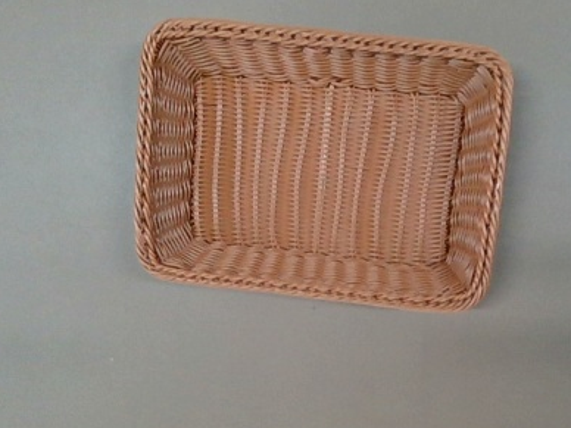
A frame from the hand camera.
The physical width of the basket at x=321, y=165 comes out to 244 mm.
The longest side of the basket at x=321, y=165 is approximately 344 mm.
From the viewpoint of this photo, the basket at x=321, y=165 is 588 mm away.
